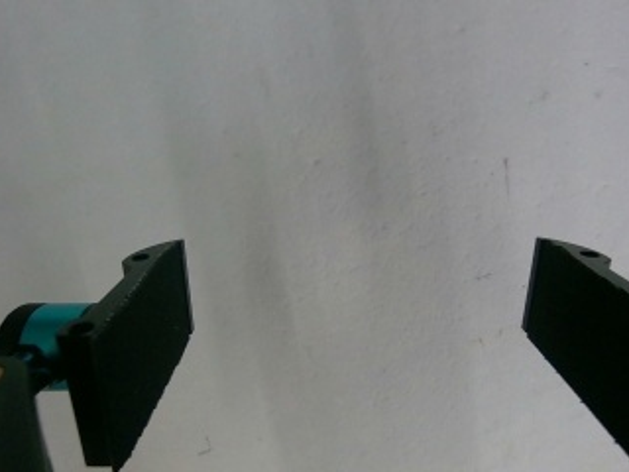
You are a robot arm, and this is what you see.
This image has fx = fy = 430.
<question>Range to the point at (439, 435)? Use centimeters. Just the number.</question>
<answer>18.1</answer>
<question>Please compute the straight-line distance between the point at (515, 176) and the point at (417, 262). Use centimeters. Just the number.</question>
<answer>5.0</answer>
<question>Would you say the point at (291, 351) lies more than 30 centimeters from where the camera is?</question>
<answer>No</answer>
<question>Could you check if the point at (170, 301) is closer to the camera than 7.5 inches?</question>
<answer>Yes</answer>
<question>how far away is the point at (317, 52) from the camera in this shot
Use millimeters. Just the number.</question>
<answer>142</answer>
